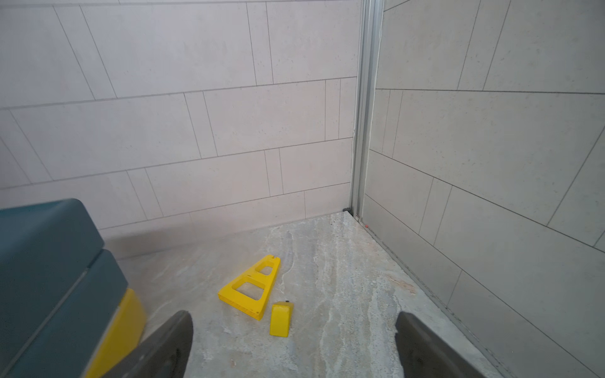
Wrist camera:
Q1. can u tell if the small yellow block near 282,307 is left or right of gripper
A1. left

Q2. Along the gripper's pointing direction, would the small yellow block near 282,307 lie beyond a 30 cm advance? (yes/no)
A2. No

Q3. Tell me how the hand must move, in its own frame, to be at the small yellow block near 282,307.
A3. 2.1 cm to the left, then 21.0 cm down, then 16.8 cm forward

